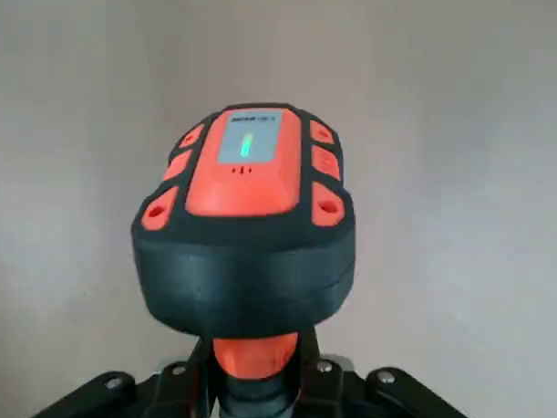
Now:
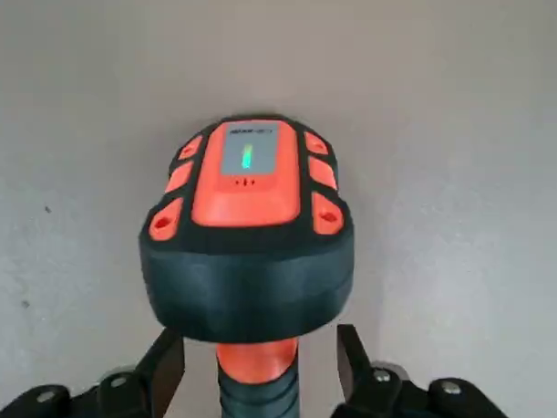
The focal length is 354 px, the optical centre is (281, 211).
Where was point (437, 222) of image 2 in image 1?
[398, 215]
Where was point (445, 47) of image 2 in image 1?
[398, 120]
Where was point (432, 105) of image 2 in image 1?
[392, 151]
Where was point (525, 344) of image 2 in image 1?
[452, 283]
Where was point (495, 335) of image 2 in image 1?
[434, 278]
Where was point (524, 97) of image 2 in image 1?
[443, 145]
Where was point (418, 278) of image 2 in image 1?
[389, 247]
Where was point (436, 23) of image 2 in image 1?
[393, 108]
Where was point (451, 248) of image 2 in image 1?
[407, 229]
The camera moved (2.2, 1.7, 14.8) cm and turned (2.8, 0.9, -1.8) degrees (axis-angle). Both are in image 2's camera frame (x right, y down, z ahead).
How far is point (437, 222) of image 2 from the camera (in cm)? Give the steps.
Match in image 1: (398, 215)
Lens distortion: small
Corrected for the turn = (398, 215) rotated by (-2.8, -0.9, 1.8) degrees = (392, 236)
Parallax in x = 392 - 437 = -45 px
Pixels from centre = 392 - 281 = 111 px
Depth = (focal length * move right - pixels from centre * move ahead) / parallax = (354 * 2.2 - 111 * 14.8) / (-45) = (778.8 - 1642.8) / (-45) = -864 / (-45) = 19.2 cm
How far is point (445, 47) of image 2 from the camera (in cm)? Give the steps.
Match in image 1: (398, 120)
Lens distortion: small
Corrected for the turn = (398, 120) rotated by (-2.8, -0.9, 1.8) degrees = (393, 142)
Parallax in y = 142 - 47 = 95 px
Pixels from centre = 142 - 211 = -69 px
Depth = (focal length * move down - pixels from centre * move ahead) / parallax = (354 * 1.7 - (-69) * 14.8) / 95 = (601.8 - (-1021.2)) / 95 = 1623 / 95 = 17.1 cm
